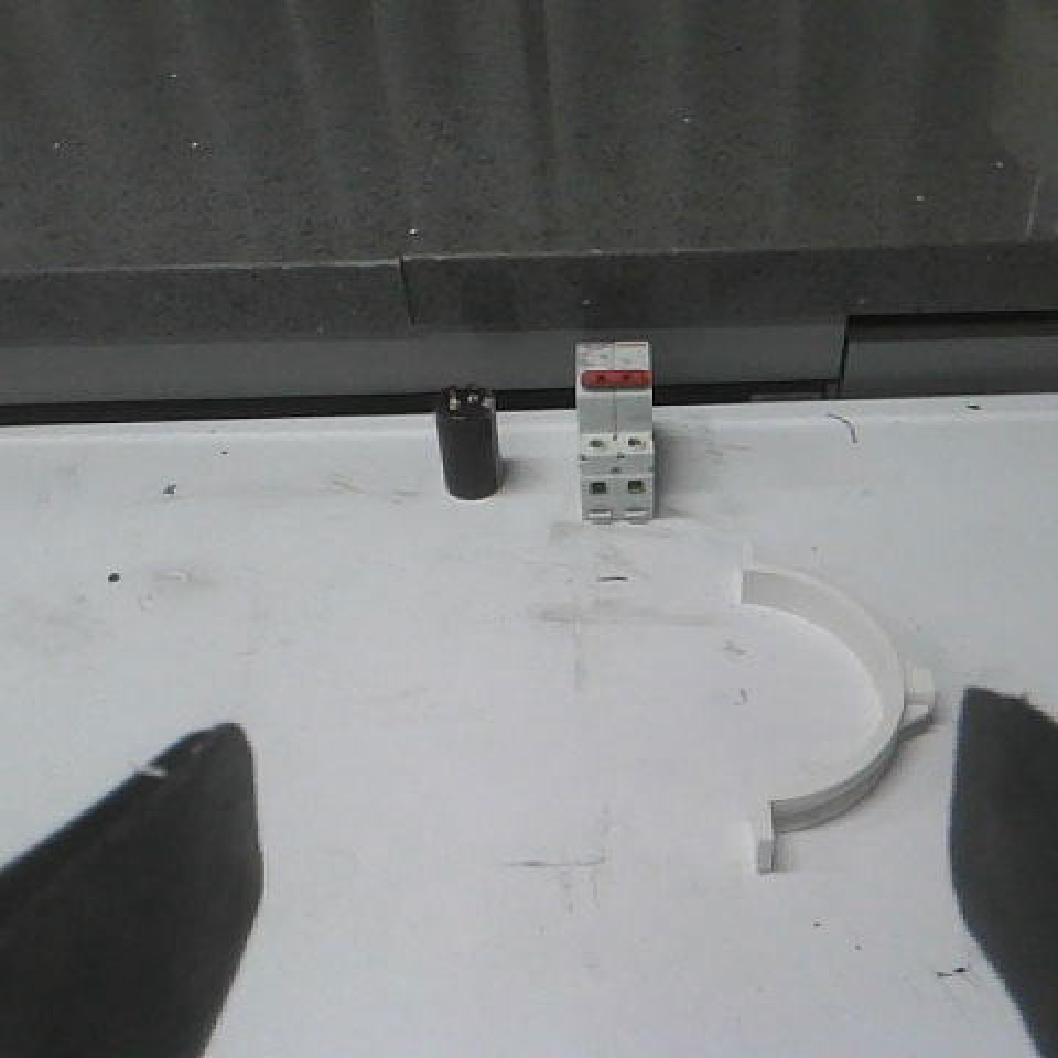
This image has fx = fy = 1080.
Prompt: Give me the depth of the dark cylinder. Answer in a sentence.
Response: Seen from the camera, the dark cylinder lies at a depth of 511 millimeters.

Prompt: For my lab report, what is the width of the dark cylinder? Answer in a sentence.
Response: In reality, the dark cylinder is 27 millimeters wide.

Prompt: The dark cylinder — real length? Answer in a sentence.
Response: The estimated length of the dark cylinder is 57 millimeters.

